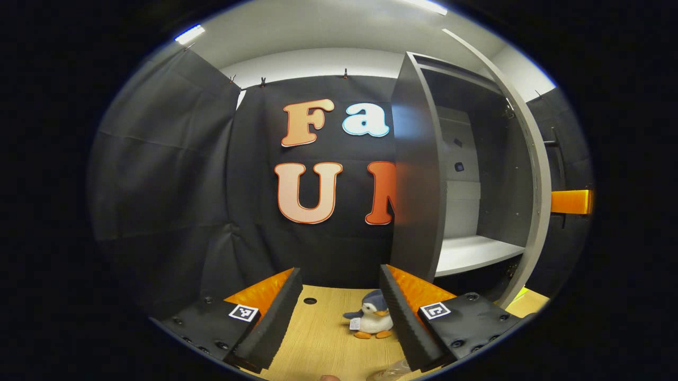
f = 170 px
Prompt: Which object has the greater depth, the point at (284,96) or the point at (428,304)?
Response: the point at (284,96)

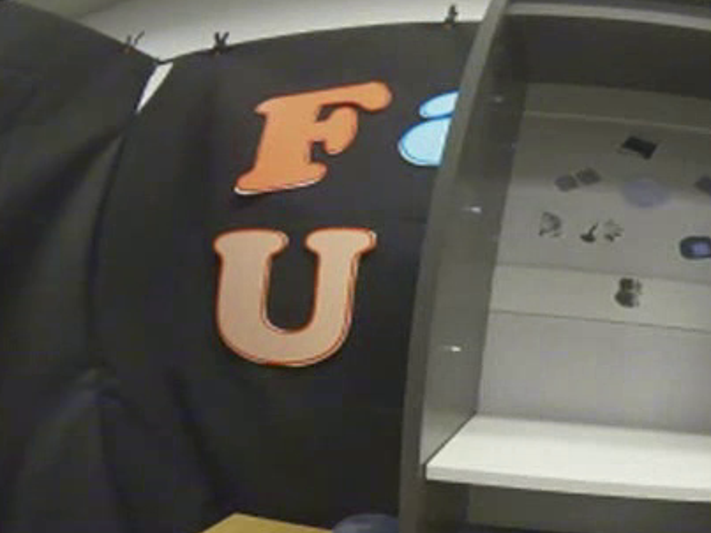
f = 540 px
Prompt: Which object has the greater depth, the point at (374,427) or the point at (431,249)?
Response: the point at (374,427)

